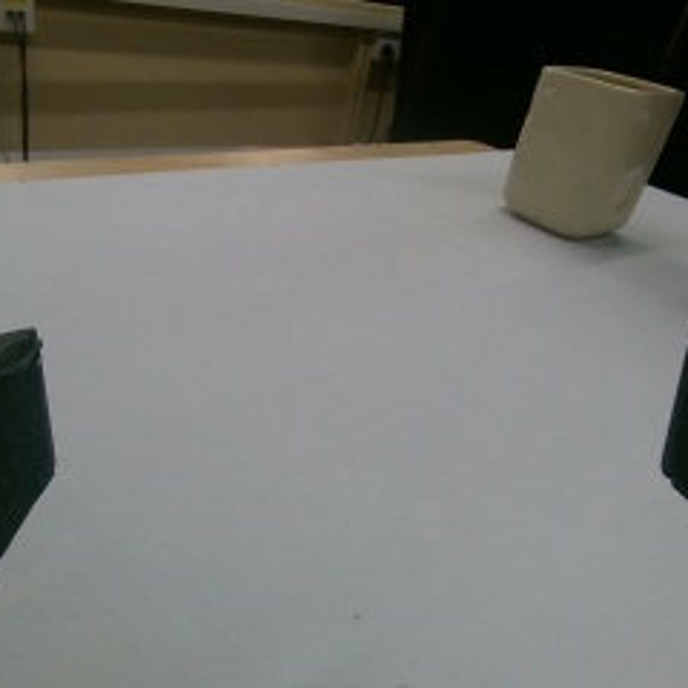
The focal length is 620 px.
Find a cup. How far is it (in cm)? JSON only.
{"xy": [603, 113], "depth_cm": 41.7}
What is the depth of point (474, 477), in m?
0.23
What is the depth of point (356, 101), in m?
2.04
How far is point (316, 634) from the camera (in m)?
0.16
